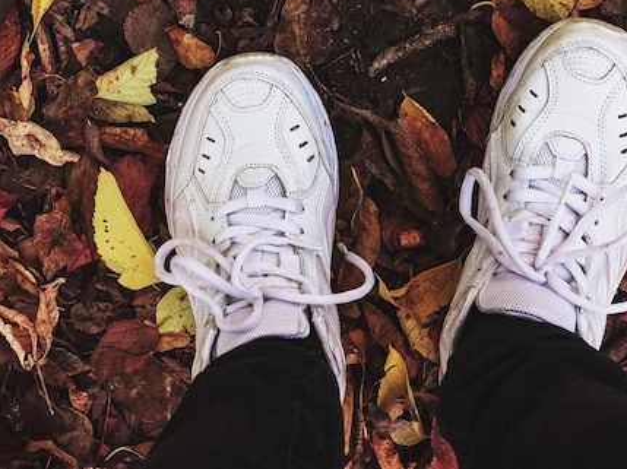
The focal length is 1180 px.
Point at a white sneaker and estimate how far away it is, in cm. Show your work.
Pixel: (569, 186)
Endpoints: (440, 376), (610, 25)
Apparent size = sqrt((610 - 440)^2 + (376 - 25)^2) = 390 px
Actual size ≈ 23.8 cm
Distance from the camera = focal length * actual size / apparent size = 1180 * 23.8 / 390 = 72.0 cm
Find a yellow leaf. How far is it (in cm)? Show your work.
Pixel: (120, 235)
Endpoints: (100, 170), (141, 288)
Apparent size = sqrt((141 - 100)^2 + (288 - 170)^2) = 125 px
Actual size ≈ 7.9 cm
Distance from the camera = focal length * actual size / apparent size = 1180 * 7.9 / 125 = 74.6 cm
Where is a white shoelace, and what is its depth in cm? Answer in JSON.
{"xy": [564, 234], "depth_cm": 71.6}
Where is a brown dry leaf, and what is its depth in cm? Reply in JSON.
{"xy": [32, 140], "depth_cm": 75.5}
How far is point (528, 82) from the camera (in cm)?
72.8
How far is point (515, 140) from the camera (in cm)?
72.8
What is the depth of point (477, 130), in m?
0.757
